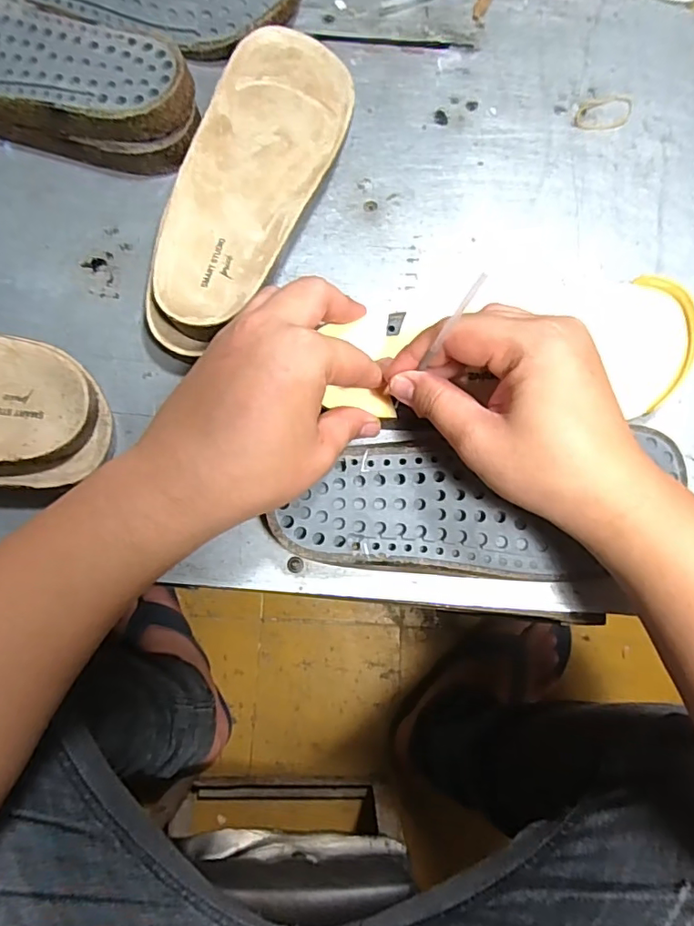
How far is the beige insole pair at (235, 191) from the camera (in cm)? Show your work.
Endpoints: (312, 39), (173, 353)
Physical size ≈ 25.0 cm
Apparent size = √((312 − 173)² + (353 − 39)²) = 343 px
Focal length ≈ 540 px
Distance = focal length × physical size ÷ apparent size = 540 × 25.0 ÷ 343 = 39.4 cm
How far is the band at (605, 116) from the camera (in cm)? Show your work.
Endpoints: (573, 117), (631, 112)
Physical size ≈ 4.8 cm
Apparent size = √((631 − 573)² + (117 − 112)²) = 58 px
Distance = focal length × physical size ÷ apparent size = 540 × 4.8 ÷ 58 = 44.7 cm
